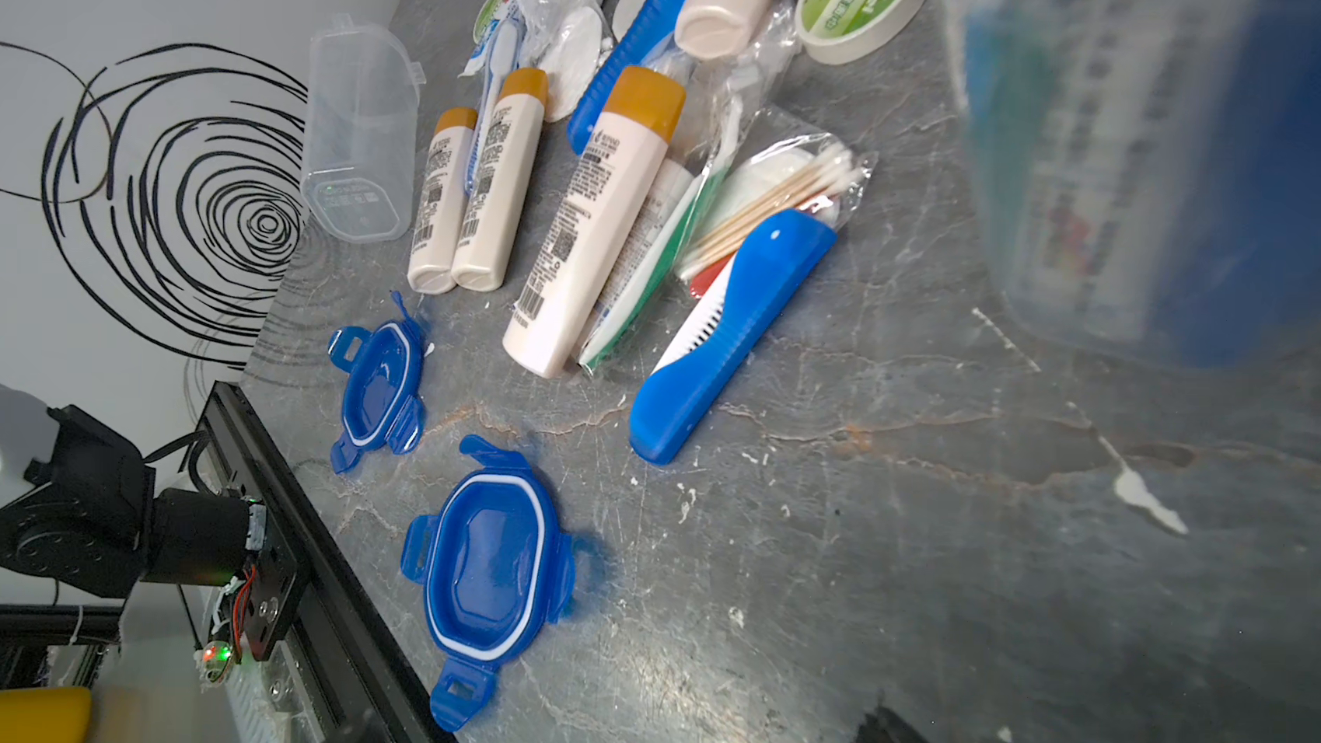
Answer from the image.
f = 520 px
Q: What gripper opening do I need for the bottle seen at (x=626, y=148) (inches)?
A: Around 1.2 inches
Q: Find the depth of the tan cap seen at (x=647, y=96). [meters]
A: Around 0.197 meters
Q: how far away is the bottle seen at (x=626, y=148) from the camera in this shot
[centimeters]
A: Around 19.8 centimeters
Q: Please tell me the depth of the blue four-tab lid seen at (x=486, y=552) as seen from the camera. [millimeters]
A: Around 247 millimeters
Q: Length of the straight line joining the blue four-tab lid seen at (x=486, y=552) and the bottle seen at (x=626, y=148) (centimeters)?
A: Around 17.4 centimeters
